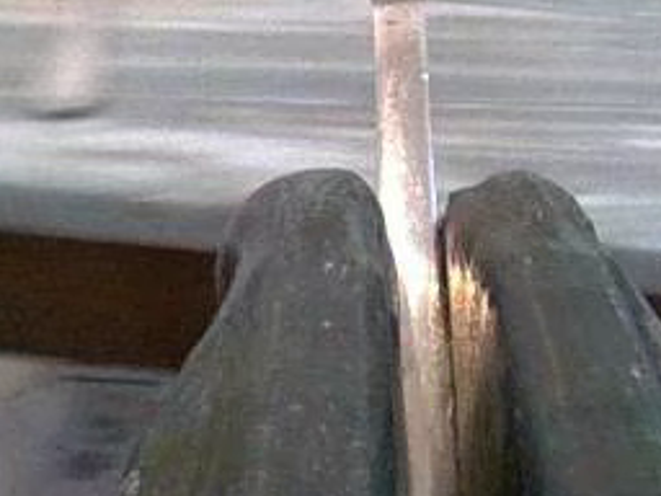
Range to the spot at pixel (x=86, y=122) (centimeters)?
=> 30.6 centimeters
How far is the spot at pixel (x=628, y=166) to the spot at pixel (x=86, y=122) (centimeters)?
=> 17.0 centimeters
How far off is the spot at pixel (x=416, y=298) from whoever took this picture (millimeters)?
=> 96 millimeters
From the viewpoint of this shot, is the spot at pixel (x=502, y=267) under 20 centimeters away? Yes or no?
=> yes
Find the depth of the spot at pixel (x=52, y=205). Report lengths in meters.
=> 0.278 meters
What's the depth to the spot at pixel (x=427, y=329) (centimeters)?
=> 9.2 centimeters
